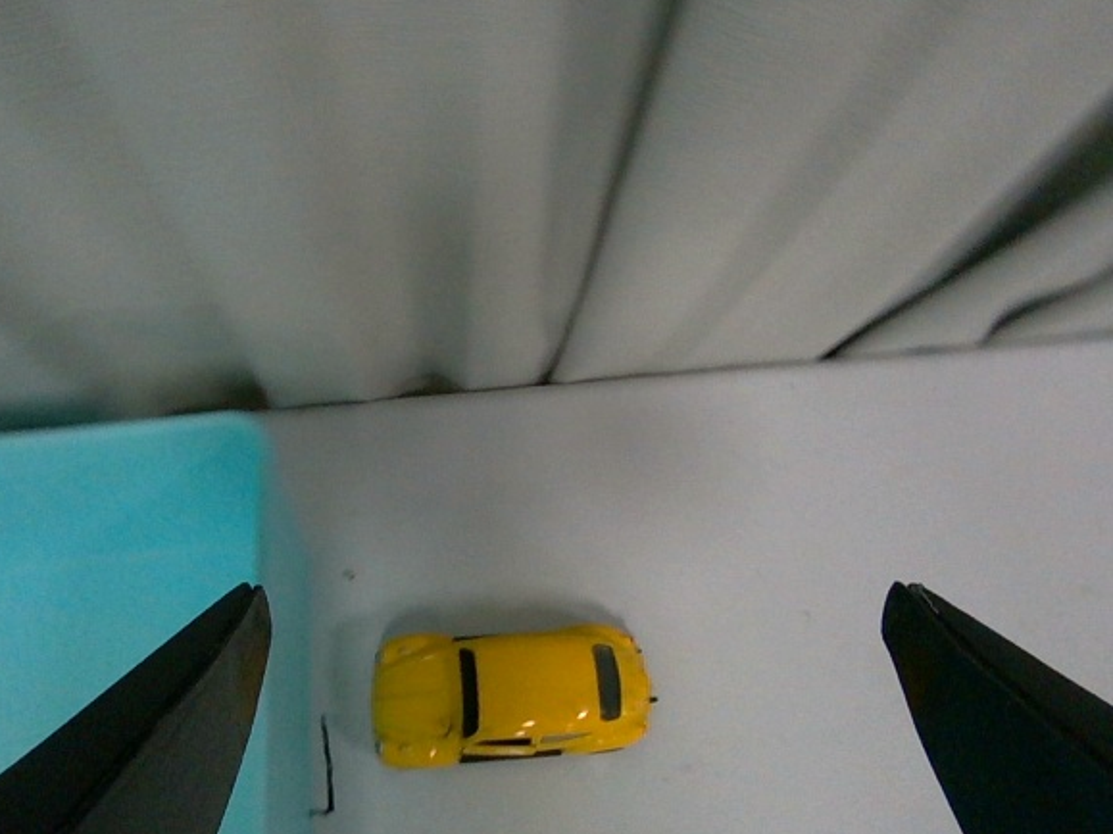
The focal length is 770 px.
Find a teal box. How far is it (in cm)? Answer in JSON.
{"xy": [56, 588], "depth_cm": 30.2}
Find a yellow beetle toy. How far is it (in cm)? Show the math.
Pixel: (510, 694)
Edges: (371, 703), (651, 689)
Size in the image = √((651 - 371)² + (703 - 689)²) = 280 px
Actual size ≈ 10.1 cm
Depth = focal length · actual size / size in the image = 770 · 10.1 / 280 = 27.8 cm
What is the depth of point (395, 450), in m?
0.340
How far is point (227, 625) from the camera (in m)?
0.087
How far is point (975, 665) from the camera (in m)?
0.083
